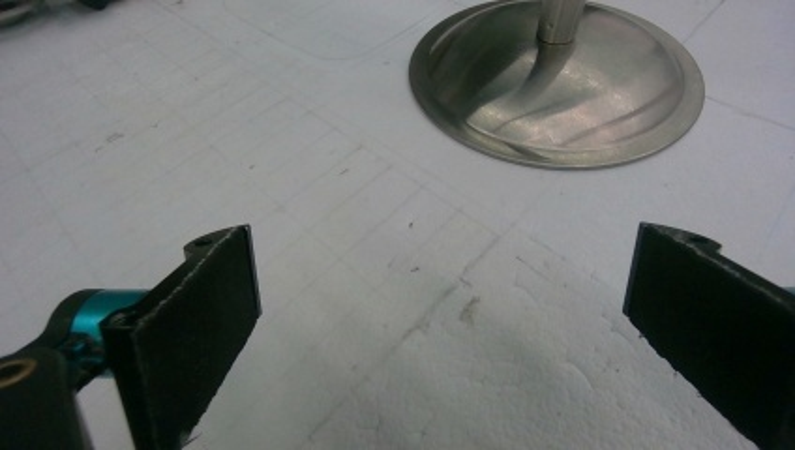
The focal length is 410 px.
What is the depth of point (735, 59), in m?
0.210
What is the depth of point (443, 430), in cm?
11.8
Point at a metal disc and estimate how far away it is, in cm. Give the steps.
Location: (585, 104)
Edges: (411, 77), (703, 93)
Size in pixels = √((703 - 411)² + (93 - 77)²) = 292 px
Physical size ≈ 14.2 cm
Distance = focal length · physical size / size in pixels = 410 · 14.2 / 292 = 19.9 cm
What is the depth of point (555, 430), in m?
0.115
